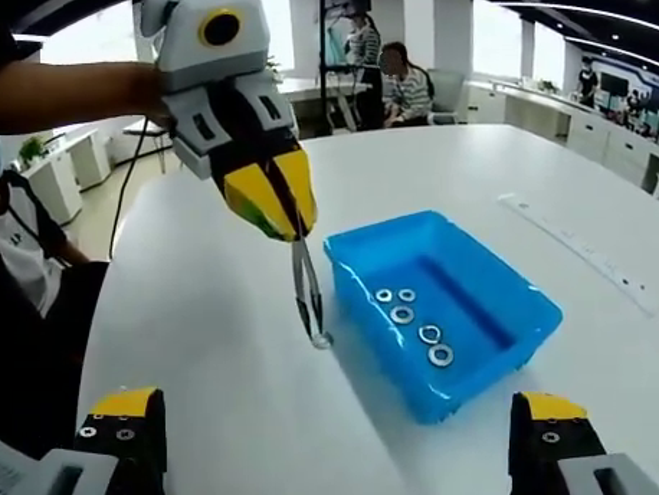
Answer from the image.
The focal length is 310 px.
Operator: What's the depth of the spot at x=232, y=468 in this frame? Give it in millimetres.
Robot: 149 mm
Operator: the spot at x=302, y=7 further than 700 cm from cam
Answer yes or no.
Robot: no
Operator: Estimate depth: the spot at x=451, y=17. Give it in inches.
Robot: 121.6 in
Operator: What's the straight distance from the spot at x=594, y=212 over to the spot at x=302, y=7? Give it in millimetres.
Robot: 4311 mm
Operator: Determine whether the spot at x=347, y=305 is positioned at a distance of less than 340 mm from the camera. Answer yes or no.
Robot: yes
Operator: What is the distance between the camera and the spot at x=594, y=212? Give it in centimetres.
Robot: 38.8 cm
